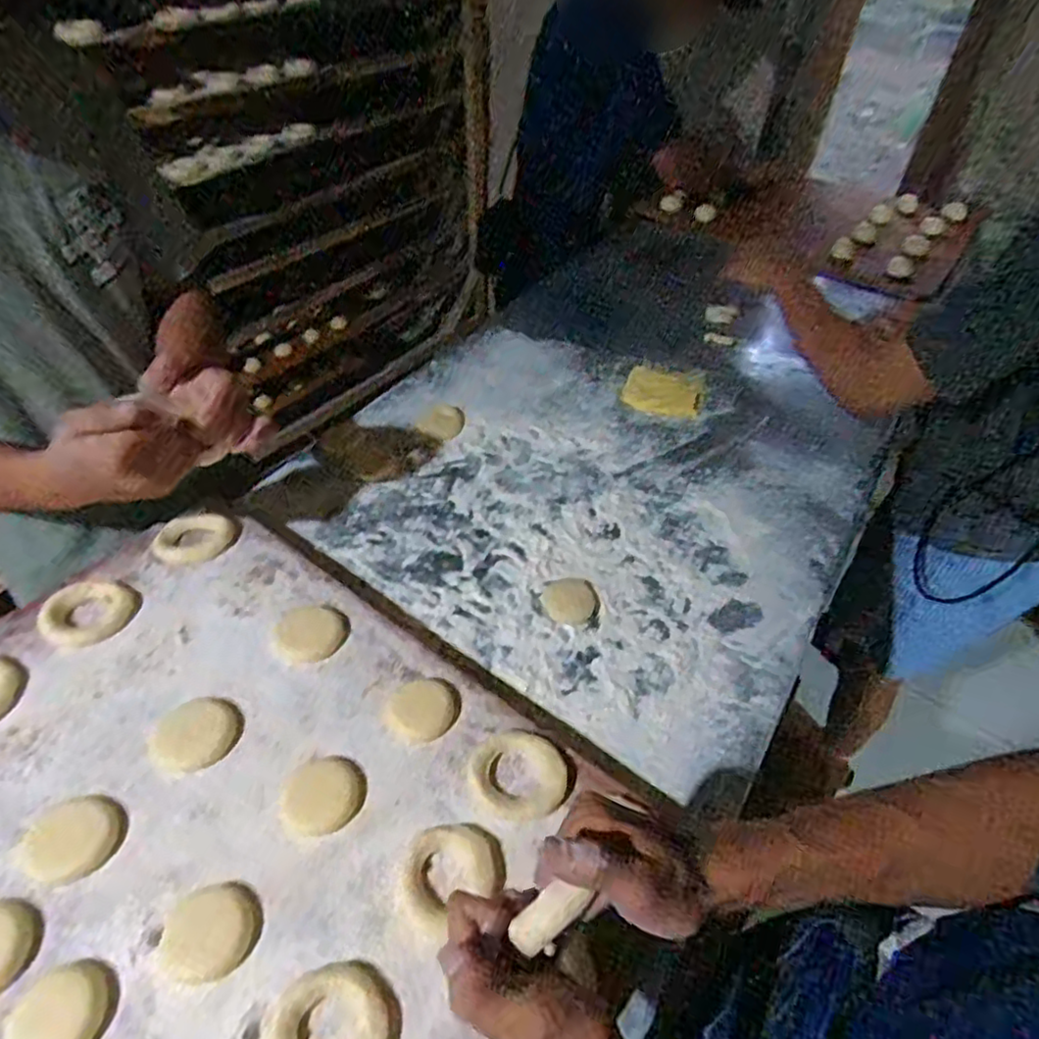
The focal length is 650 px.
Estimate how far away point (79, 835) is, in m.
0.461
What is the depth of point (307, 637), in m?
0.593
